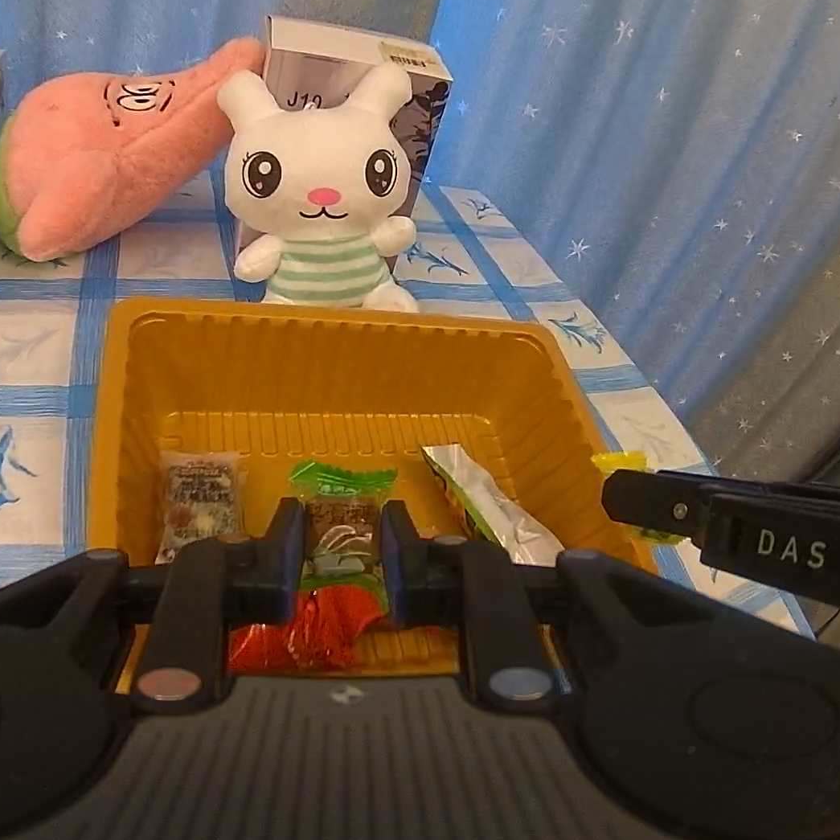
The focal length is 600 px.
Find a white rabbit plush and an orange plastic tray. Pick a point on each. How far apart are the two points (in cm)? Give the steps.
White rabbit plush: at (319, 179), depth ≈ 35.4 cm
Orange plastic tray: at (279, 386), depth ≈ 35.2 cm
Gap in the image plane ≈ 12.7 cm
Depth gap = 35.4 − 35.2 = 0.2 cm
Straight-line distance = √(gap in the image plane² + depth gap²) = √(12.7² + 0.2²) = 12.7 cm
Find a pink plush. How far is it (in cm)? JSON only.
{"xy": [91, 150], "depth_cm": 36.9}
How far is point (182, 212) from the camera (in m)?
0.513
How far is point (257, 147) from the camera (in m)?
0.354
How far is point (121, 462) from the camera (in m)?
0.248
